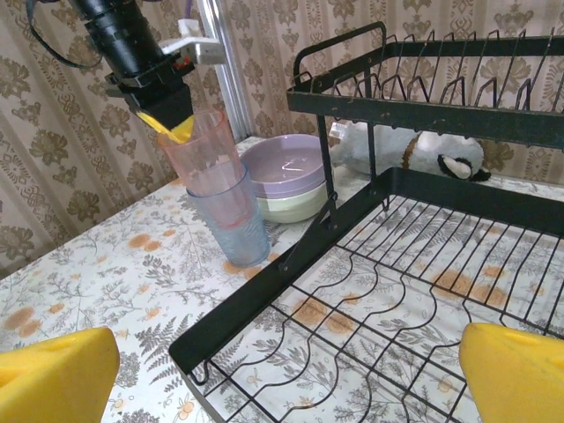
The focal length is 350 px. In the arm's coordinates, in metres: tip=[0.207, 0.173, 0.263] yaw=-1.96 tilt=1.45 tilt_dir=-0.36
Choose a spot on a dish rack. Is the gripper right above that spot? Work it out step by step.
Dish rack: at (344, 332)
Going straight down, the gripper lands: below the picture
Offset right in the picture: about 0.020 m
Offset up in the picture: about 0.192 m
Picture right, in the arm's axes = (cos(yaw), sin(yaw)) = (cos(-1.96), sin(-1.96)) = (-0.379, -0.925)
Picture up, in the arm's axes = (-sin(yaw), cos(yaw)) = (0.925, -0.379)
Move = offset right * picture right + offset up * picture up = 0.020 * (-0.379, -0.925) + 0.192 * (0.925, -0.379) = (0.170, -0.091) m
Goal = tip + move = (0.207, 0.173) + (0.170, -0.091) = (0.377, 0.082) m
Distance to move = sqrt(0.170^2 + (-0.091)^2) = 0.193 m
Lined up (within 0.02 m)? 0.193 >= 0.02, so no
